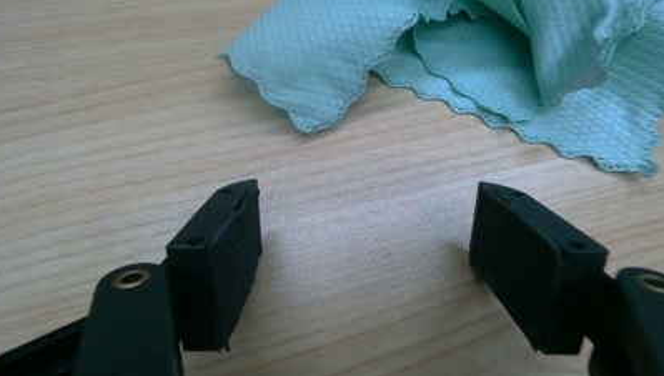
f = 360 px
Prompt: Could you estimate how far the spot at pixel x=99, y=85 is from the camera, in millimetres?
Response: The camera sees the spot at pixel x=99, y=85 at a depth of 140 millimetres.

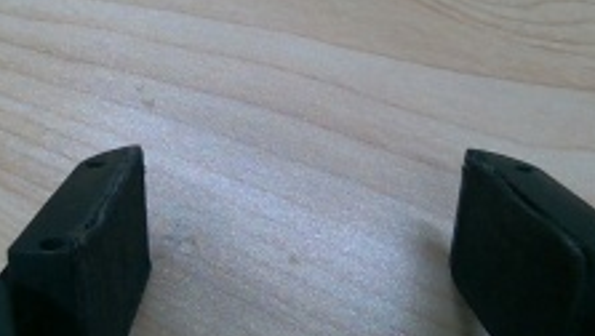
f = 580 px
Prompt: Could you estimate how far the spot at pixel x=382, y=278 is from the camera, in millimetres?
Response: The camera sees the spot at pixel x=382, y=278 at a depth of 107 millimetres.

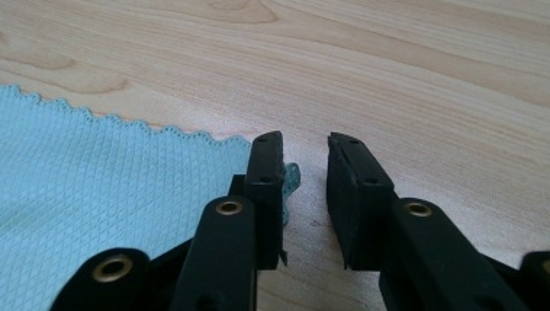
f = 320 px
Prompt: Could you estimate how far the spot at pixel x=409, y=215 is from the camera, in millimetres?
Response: The camera sees the spot at pixel x=409, y=215 at a depth of 67 millimetres.

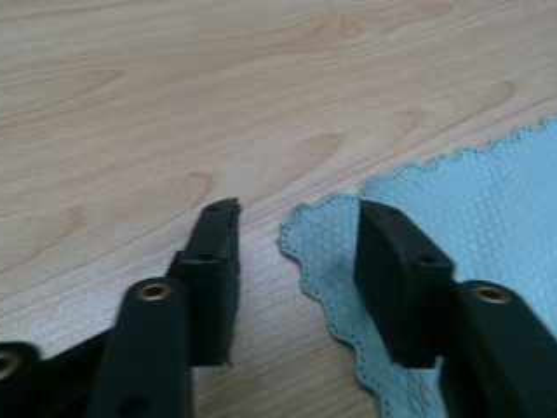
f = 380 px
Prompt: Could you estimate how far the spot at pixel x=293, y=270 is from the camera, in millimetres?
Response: The camera sees the spot at pixel x=293, y=270 at a depth of 104 millimetres.

